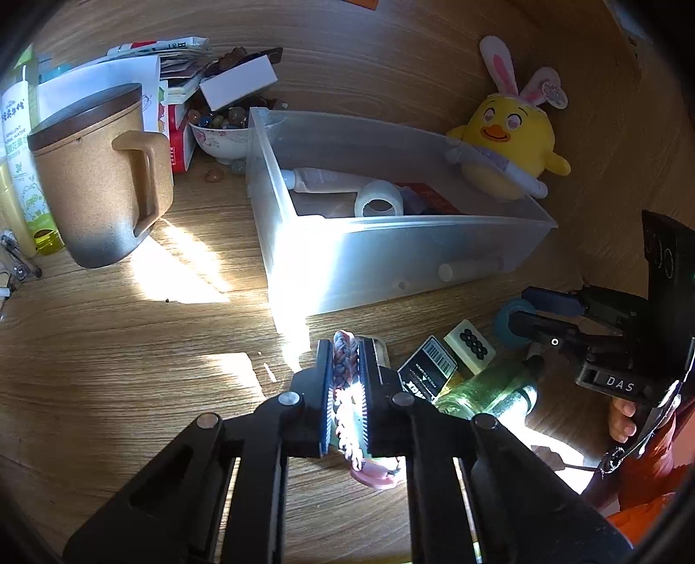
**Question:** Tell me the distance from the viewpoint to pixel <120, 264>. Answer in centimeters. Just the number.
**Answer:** 14.2

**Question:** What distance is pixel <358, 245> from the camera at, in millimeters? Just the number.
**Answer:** 116

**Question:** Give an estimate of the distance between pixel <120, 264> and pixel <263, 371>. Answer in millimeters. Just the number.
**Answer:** 135

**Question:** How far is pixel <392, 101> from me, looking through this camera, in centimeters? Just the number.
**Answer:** 32.2

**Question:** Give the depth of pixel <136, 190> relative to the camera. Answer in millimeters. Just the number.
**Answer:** 127

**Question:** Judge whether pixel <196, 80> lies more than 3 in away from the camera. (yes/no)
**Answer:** yes

